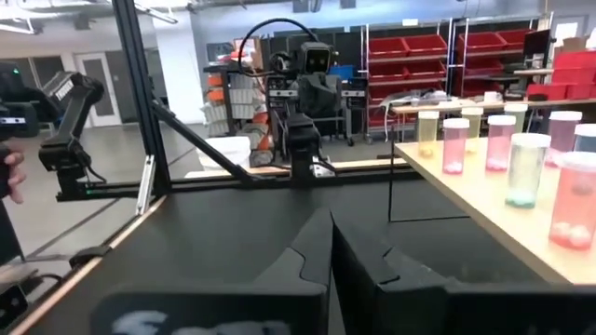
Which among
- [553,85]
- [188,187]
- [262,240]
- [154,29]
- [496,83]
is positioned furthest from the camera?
[154,29]

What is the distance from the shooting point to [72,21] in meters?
4.006

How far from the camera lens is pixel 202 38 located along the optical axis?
478.1 cm

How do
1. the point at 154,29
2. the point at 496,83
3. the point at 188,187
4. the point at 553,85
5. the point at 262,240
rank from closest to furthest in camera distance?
the point at 262,240 → the point at 188,187 → the point at 553,85 → the point at 496,83 → the point at 154,29

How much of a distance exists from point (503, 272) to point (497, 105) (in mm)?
2510

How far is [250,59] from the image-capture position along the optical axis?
310.5cm

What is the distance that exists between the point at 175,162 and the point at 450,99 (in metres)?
3.309

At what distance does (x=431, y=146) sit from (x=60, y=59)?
204.37 inches

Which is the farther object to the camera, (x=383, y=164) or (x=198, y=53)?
(x=198, y=53)

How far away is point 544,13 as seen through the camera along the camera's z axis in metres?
4.034

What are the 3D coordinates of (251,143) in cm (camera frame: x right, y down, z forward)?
(-44.9, -24.0, 285.7)

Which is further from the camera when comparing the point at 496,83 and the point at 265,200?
the point at 496,83

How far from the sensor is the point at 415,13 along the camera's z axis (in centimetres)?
427.3

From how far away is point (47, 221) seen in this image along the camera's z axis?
2.488m

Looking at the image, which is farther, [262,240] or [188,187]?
[188,187]

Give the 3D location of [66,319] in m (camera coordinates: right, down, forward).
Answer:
(-0.290, 0.188, 0.371)

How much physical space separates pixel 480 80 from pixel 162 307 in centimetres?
497.6

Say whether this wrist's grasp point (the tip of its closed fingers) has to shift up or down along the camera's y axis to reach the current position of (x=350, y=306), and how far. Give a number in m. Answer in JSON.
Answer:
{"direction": "down", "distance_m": 0.017}

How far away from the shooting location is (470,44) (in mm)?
4098

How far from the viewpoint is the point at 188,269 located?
45.3 centimetres

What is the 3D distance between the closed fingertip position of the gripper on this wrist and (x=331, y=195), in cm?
58.1

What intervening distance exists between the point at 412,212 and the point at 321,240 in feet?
1.794

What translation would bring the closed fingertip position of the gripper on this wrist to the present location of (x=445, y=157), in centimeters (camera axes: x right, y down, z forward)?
(16.2, -3.2, 24.5)

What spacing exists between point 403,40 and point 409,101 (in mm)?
2013

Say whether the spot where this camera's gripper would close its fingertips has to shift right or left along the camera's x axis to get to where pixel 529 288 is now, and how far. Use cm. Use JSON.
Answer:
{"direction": "right", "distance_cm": 1.6}

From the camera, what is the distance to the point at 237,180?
2.560ft

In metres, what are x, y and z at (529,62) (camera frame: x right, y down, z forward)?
(2.801, -1.295, 3.623)
